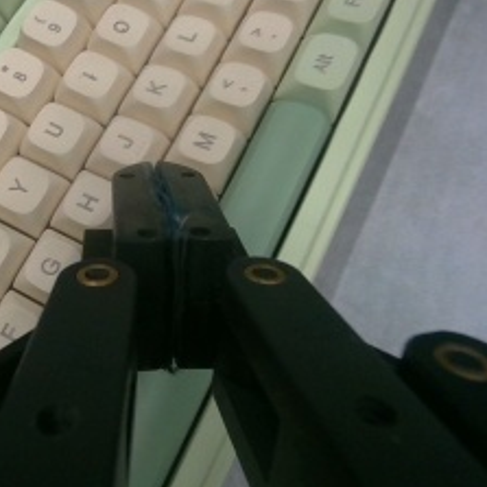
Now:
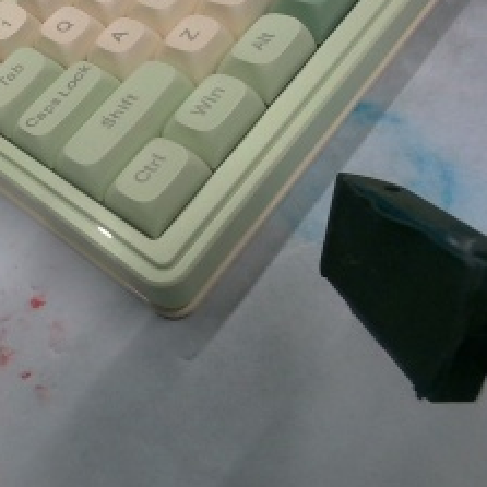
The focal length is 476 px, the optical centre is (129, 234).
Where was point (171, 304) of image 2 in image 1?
out of view
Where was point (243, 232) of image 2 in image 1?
out of view
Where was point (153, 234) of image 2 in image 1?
out of view
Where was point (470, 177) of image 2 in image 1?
out of view
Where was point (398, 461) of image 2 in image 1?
out of view
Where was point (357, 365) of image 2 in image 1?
out of view
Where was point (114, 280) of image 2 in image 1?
out of view
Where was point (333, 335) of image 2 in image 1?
out of view
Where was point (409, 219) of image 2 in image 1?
on the gripper
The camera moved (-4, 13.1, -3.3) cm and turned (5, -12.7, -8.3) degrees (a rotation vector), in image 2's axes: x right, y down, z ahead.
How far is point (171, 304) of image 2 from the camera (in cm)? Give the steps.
Match in image 1: out of view, so can't triangulate
Estimated depth ≈ 12.0 cm
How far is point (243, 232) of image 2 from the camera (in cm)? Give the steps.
Match in image 1: out of view, so can't triangulate
Estimated depth ≈ 12.4 cm
